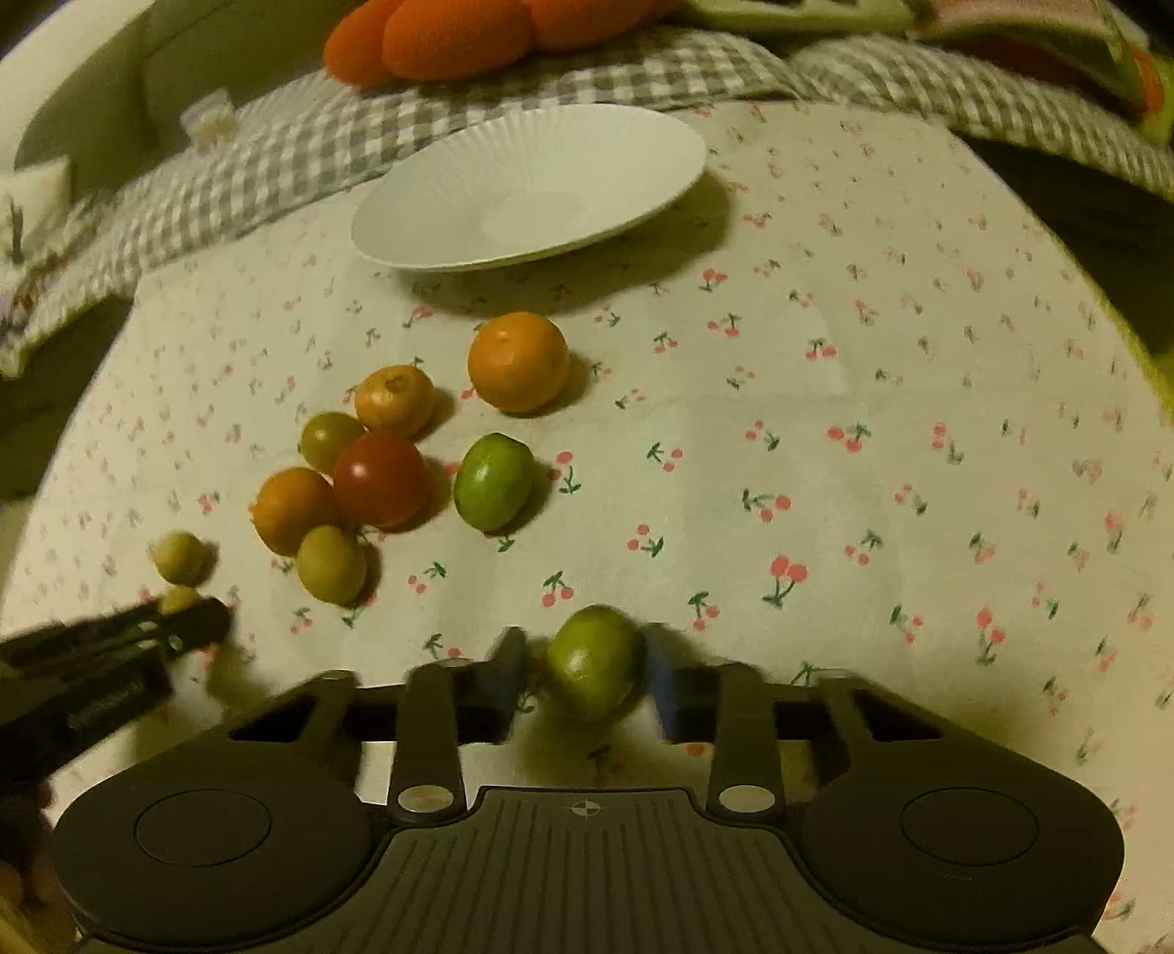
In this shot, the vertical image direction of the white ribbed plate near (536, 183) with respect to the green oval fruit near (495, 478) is up.
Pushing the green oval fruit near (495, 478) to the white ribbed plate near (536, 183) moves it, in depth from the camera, farther
